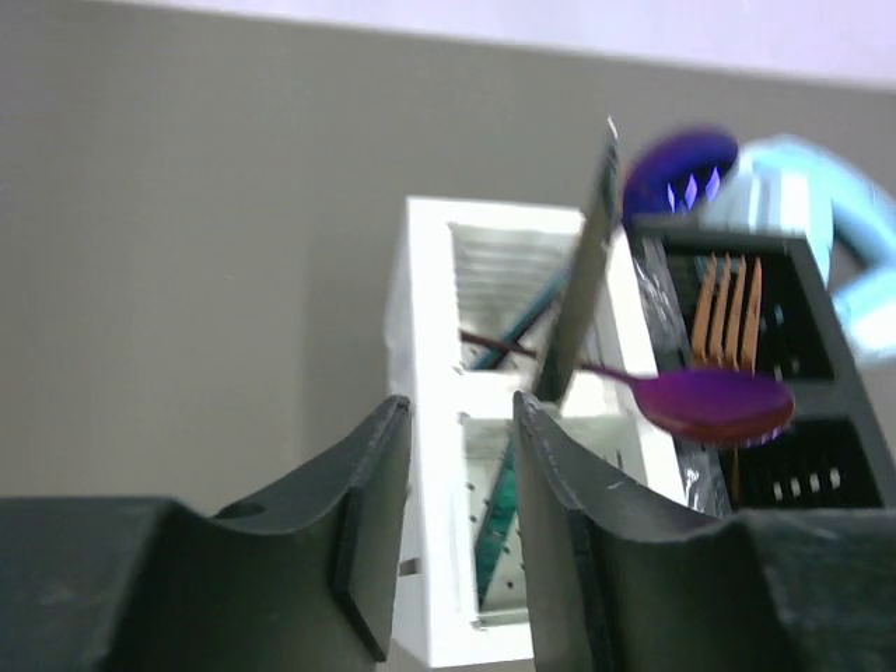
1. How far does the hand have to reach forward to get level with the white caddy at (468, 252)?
Roughly 128 millimetres.
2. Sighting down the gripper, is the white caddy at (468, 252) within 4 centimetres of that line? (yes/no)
No.
